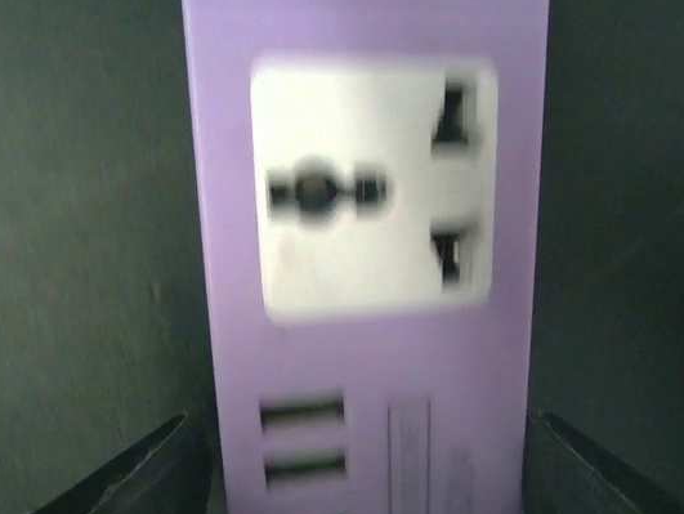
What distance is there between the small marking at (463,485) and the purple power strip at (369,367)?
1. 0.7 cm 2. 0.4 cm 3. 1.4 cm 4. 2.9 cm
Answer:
4
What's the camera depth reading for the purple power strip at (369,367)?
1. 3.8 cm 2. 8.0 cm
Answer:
2
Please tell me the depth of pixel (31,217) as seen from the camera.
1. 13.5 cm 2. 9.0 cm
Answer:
2
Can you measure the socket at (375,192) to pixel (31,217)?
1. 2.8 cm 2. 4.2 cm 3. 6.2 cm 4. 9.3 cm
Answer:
3
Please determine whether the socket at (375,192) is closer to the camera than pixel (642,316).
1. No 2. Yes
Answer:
2
